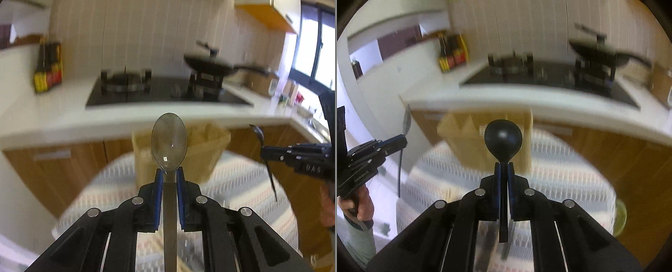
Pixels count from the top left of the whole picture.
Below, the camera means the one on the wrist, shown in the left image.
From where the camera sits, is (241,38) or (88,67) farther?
(241,38)

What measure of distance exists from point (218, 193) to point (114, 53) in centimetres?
87.2

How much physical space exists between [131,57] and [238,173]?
0.829 meters

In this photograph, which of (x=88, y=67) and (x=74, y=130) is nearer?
(x=74, y=130)

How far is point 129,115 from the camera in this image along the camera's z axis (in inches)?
14.40

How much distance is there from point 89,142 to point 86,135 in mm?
37

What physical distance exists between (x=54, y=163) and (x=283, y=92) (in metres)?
1.646

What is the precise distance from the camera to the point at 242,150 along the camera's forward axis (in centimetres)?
69.0

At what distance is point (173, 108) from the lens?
43.6cm

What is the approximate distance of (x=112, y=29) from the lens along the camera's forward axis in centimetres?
62.1

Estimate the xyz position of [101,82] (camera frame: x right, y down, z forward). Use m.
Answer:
(-0.293, -0.236, 0.564)

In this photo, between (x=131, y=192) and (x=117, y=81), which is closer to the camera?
(x=131, y=192)

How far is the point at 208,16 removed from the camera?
28.40 inches

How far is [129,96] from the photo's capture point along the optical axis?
471 millimetres

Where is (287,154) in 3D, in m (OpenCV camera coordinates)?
(0.155, 0.023, 0.138)

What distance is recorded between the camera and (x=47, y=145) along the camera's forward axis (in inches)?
11.95

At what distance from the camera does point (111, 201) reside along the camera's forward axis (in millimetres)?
280
